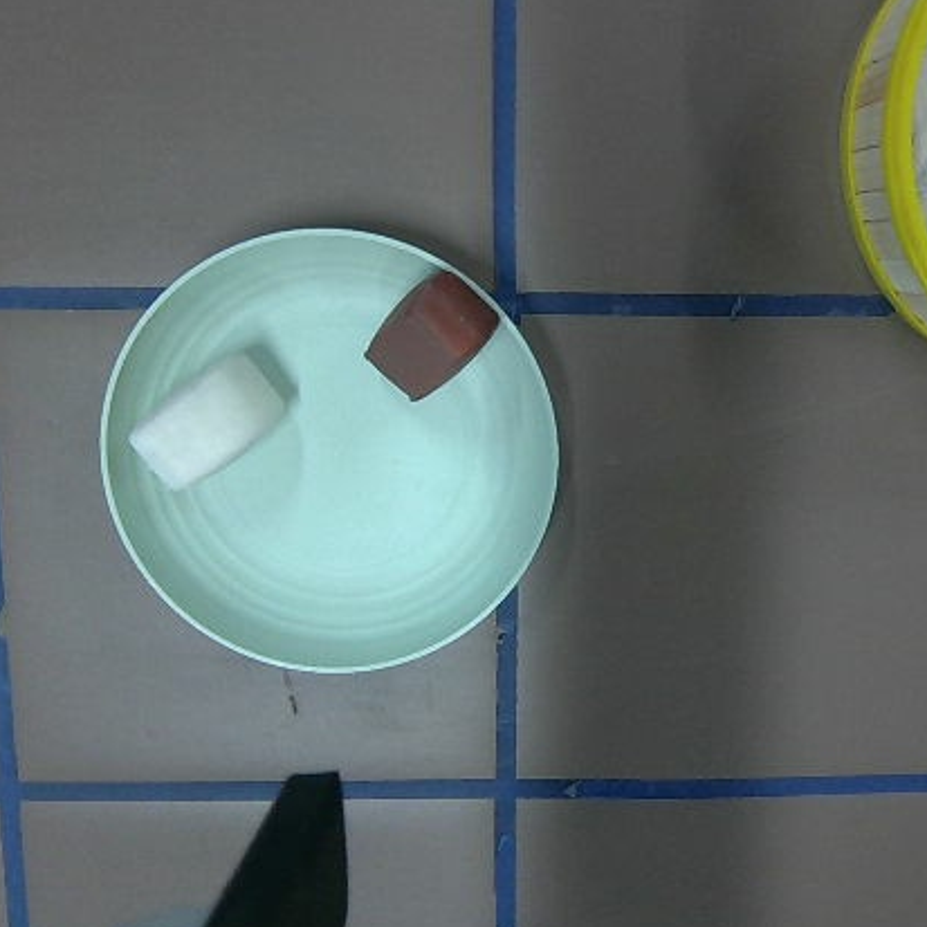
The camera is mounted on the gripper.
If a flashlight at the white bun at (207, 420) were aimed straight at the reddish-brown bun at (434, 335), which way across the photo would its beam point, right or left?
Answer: Right.
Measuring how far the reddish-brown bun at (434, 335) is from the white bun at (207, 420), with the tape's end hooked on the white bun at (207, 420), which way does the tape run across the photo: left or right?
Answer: Right.
